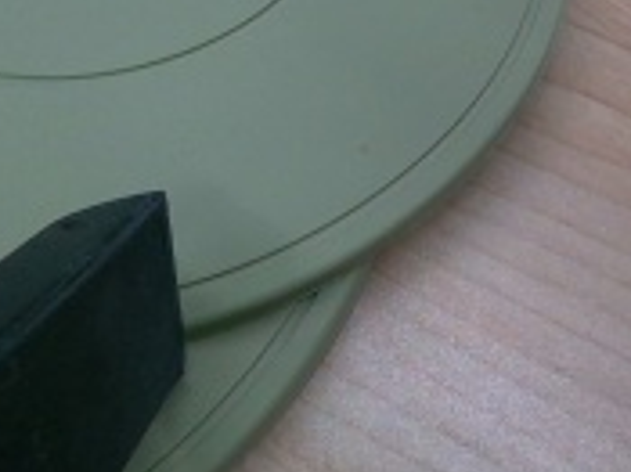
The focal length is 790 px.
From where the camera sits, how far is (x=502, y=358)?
4.49 inches

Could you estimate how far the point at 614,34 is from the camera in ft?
0.44

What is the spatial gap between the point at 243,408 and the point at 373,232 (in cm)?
2.9

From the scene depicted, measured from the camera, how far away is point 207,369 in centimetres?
11.1

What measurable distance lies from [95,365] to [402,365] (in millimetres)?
50

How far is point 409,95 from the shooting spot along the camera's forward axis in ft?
0.40

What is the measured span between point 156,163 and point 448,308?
4.6 cm

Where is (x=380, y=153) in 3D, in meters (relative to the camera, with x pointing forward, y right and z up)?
(0.118, 0.010, 0.013)

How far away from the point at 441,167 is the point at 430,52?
0.066ft

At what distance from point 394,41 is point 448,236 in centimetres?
3.3

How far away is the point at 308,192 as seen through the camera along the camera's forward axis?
4.60 inches

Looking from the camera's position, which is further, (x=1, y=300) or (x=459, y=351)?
(x=459, y=351)

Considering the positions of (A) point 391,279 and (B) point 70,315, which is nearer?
(B) point 70,315

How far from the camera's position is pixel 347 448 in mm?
112

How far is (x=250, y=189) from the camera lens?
0.12 meters

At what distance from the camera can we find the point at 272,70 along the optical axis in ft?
0.41

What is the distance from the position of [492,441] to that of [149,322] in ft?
0.17

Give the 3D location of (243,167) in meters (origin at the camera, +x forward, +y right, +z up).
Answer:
(0.119, -0.010, 0.010)

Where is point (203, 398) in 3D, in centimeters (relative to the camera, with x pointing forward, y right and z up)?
(11.0, -1.4, -2.1)

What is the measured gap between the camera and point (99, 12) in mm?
129

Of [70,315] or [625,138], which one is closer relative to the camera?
[70,315]
